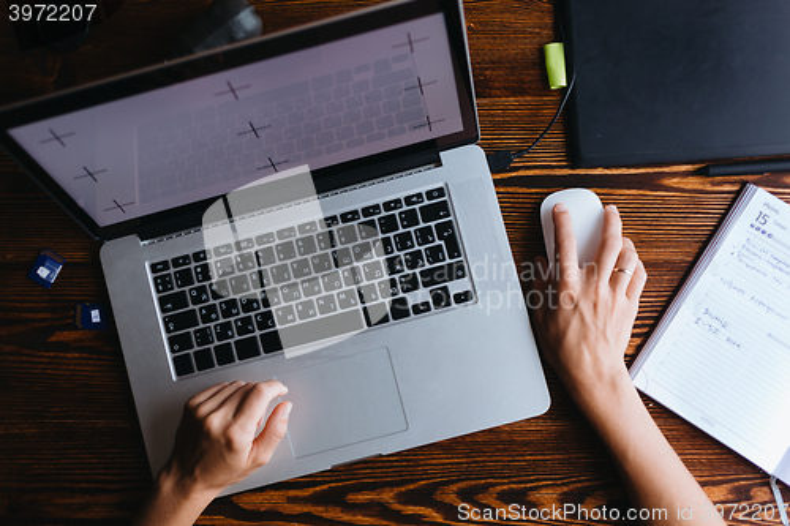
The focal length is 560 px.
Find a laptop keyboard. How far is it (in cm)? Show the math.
Location: (312, 281)
Opposite edges: (163, 323), (460, 244)
Size in the image = √((460 - 163)² + (323 - 244)²) = 307 px
True size ≈ 27.5 cm
Distance from the camera = focal length × true size / size in the image = 560 × 27.5 / 307 = 50.2 cm
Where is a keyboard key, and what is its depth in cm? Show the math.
Location: (321, 329)
Opposite edges: (264, 345), (362, 319)
Size in the image = √((362 - 264)² + (345 - 319)²) = 101 px
True size ≈ 9.0 cm
Distance from the camera = focal length × true size / size in the image = 560 × 9.0 / 101 = 49.9 cm
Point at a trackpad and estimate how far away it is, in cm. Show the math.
Location: (343, 402)
Opposite edges: (288, 424), (395, 383)
Size in the image = √((395 - 288)² + (424 - 383)²) = 115 px
True size ≈ 10.3 cm
Distance from the camera = focal length × true size / size in the image = 560 × 10.3 / 115 = 50.2 cm
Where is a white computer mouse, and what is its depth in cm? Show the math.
Location: (580, 217)
Opposite edges: (568, 190), (585, 263)
Size in the image = √((585 - 568)² + (263 - 190)²) = 75 px
True size ≈ 7.0 cm
Distance from the camera = focal length × true size / size in the image = 560 × 7.0 / 75 = 52.3 cm
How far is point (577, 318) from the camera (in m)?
0.51
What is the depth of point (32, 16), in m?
0.53
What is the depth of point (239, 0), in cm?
49.4
